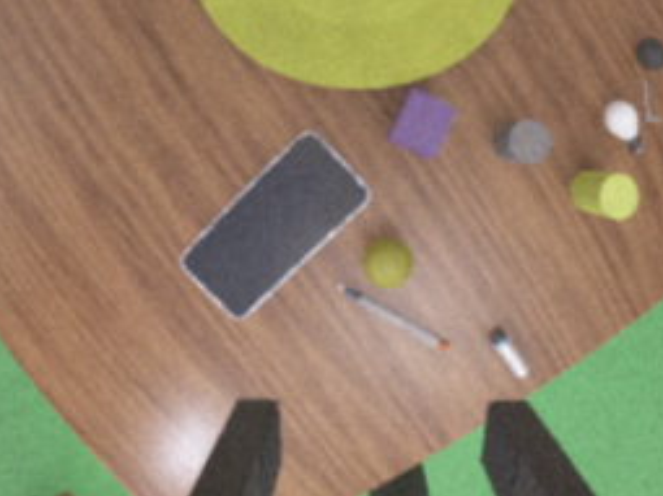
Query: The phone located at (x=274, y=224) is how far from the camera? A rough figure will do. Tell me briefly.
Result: Estimated at 40 cm.
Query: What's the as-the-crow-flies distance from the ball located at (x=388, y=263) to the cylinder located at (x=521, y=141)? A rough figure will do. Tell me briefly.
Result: Roughly 13 cm in a straight line.
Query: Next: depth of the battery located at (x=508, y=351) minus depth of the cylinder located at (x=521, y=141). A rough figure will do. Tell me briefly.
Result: Approximately 6 cm.
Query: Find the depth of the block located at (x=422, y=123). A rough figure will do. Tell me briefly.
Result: Roughly 34 cm.
